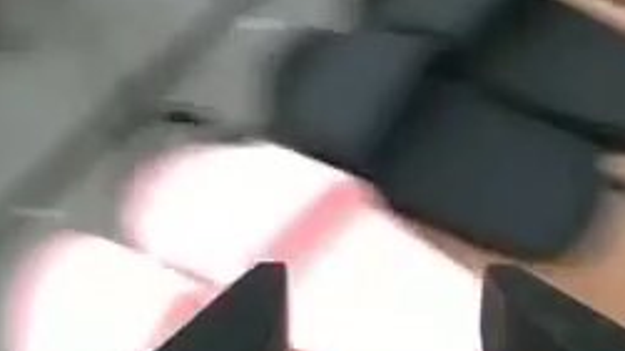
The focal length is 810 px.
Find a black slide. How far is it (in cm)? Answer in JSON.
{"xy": [603, 83], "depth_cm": 45.9}
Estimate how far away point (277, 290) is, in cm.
9.7
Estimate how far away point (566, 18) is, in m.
0.489
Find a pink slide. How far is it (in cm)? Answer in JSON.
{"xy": [232, 207], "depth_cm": 45.4}
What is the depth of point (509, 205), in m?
0.446
